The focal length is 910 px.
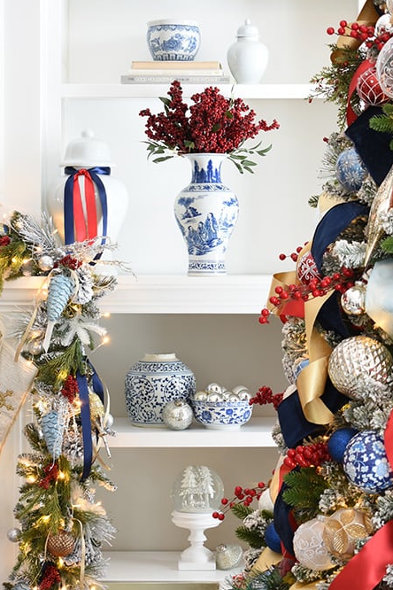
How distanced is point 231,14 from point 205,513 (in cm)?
144

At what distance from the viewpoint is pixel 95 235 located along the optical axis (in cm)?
236

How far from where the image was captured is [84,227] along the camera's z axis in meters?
2.33

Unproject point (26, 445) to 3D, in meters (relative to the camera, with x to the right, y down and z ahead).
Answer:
(-0.43, 0.38, 2.33)

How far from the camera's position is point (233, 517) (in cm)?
267

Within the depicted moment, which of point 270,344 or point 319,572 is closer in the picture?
point 319,572

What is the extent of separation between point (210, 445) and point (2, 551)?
1.93 ft

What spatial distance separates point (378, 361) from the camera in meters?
1.15

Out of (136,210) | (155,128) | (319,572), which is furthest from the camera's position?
(136,210)

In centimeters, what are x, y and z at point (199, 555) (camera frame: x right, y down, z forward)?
(1, 70, 247)

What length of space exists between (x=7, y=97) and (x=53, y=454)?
0.93 metres

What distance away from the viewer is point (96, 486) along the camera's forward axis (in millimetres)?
2689

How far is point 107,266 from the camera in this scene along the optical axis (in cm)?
233

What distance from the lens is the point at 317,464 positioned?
1224mm

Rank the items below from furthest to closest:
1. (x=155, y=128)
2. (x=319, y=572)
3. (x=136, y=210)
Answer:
1. (x=136, y=210)
2. (x=155, y=128)
3. (x=319, y=572)

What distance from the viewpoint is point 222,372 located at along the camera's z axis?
2.72m

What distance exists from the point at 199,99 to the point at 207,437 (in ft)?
2.84

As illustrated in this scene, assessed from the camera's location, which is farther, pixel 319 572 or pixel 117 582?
pixel 117 582

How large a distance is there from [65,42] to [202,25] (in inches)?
16.1

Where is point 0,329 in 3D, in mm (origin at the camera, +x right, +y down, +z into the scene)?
(-488, 85, 2290)

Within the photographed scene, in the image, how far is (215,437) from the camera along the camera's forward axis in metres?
2.37

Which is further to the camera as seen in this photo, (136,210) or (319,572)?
(136,210)

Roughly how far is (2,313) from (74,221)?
297mm
